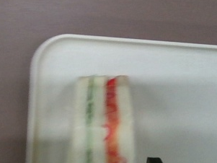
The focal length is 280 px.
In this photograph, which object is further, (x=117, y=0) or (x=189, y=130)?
(x=189, y=130)

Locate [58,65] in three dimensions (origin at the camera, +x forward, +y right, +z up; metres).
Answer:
(0.270, -0.049, 0.015)

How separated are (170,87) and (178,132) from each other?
48 mm

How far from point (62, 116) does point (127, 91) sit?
7.0 cm

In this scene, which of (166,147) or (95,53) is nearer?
(95,53)

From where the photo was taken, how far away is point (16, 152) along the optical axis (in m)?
0.28

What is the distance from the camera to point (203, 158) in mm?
298

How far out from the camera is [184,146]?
29.4cm

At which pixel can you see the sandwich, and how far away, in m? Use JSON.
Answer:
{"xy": [99, 162], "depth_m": 0.207}

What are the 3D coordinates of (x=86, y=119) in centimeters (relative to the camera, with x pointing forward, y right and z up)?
(22.6, -1.8, -3.0)

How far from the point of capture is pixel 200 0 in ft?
0.91

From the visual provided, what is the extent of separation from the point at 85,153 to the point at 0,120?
0.373 ft

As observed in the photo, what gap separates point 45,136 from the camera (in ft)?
0.91

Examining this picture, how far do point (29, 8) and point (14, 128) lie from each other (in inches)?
4.72

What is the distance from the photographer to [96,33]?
0.27 metres

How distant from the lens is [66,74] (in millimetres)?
272

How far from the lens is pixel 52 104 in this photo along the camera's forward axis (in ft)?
0.90
